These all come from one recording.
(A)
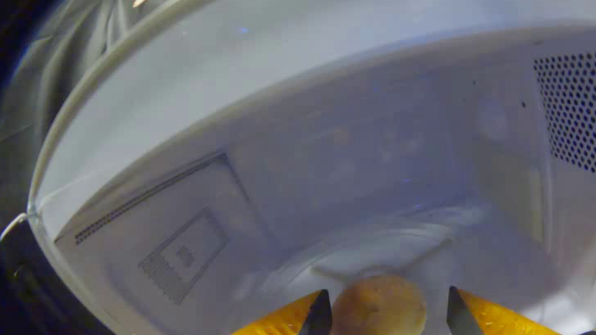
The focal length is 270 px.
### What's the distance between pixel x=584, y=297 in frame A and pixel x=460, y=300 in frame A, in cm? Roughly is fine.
about 8 centimetres

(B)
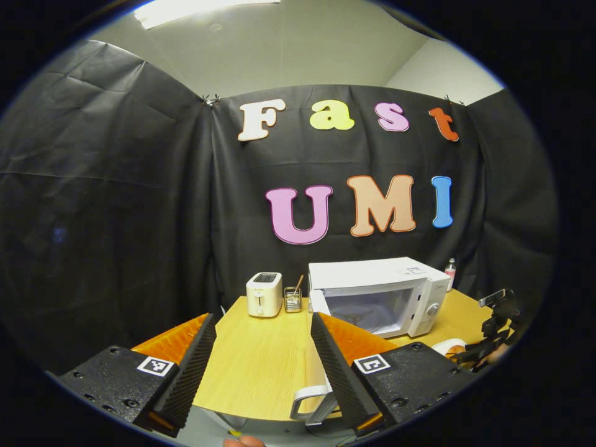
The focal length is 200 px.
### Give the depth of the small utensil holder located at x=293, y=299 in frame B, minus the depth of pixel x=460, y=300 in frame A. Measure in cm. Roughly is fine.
66 centimetres

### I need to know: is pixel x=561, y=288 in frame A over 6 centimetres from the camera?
yes

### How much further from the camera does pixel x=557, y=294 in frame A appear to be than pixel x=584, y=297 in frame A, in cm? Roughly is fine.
about 2 centimetres

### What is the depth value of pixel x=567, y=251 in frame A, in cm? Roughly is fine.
about 8 centimetres

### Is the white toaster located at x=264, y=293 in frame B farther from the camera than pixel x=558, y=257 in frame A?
yes

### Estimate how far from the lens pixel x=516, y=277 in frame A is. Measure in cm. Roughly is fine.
about 12 centimetres

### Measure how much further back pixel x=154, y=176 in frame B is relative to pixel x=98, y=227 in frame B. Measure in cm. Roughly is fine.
about 24 centimetres

